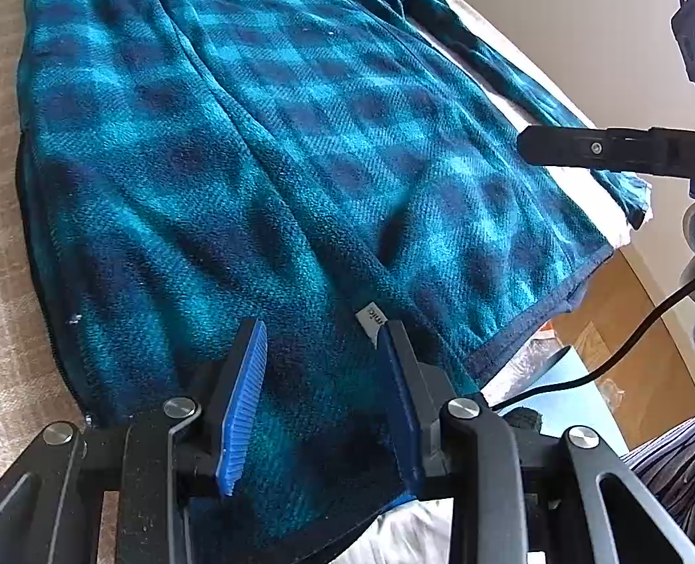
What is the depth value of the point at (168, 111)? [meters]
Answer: 0.177 meters.
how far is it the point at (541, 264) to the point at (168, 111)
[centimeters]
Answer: Roughly 23.5 centimeters.
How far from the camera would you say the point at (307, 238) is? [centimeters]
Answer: The point at (307, 238) sits about 17.0 centimeters away.
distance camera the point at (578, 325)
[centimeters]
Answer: 78.4 centimeters from the camera.
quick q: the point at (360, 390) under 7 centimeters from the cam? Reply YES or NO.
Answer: NO.
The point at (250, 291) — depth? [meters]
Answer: It's about 0.155 meters away.
